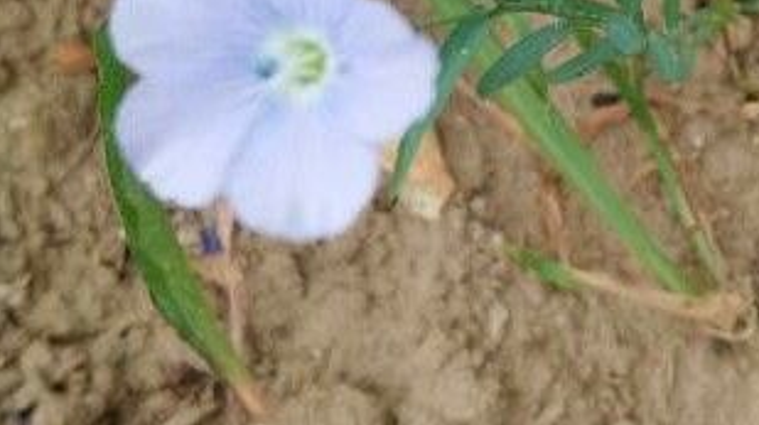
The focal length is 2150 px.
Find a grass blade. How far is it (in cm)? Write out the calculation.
Location: (163, 244)
Endpoints: (94, 38), (251, 411)
Size in the image = sqrt((251 - 94)^2 + (411 - 38)^2) = 405 px
Real size ≈ 3.5 cm
Distance = focal length * real size / size in the image = 2150 * 3.5 / 405 = 18.6 cm
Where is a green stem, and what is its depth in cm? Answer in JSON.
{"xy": [573, 160], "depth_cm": 19.5}
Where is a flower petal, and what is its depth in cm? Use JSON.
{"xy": [185, 13], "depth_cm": 16.3}
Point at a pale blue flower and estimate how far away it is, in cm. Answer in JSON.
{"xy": [264, 70], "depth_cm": 16.8}
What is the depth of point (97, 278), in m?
0.213
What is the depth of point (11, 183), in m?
0.214
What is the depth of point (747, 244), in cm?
21.5
